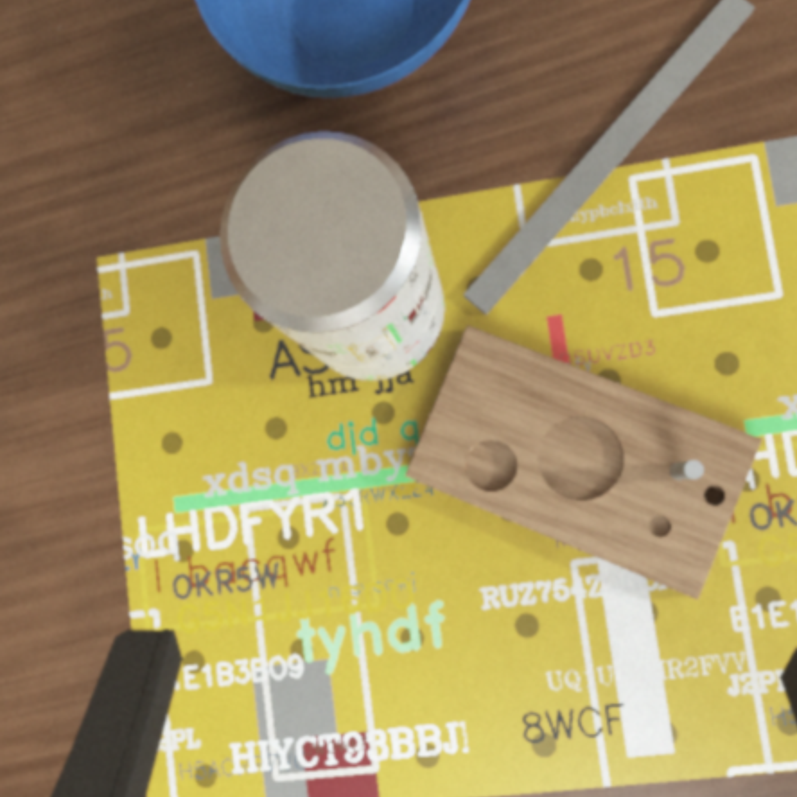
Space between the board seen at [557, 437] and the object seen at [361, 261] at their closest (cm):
1.1
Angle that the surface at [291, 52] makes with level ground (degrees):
39
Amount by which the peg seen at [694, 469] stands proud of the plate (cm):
2.8
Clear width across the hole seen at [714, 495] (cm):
0.9
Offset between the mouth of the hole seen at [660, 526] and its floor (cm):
0.4
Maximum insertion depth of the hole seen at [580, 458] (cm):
0.4
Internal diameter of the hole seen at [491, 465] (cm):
2.3
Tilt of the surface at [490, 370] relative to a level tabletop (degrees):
0
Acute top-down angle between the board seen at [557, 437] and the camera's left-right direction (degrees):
23
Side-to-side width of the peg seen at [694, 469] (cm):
0.7
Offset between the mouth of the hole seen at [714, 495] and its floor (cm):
1.0
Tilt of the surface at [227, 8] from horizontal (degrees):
57
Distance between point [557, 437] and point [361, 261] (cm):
14.1
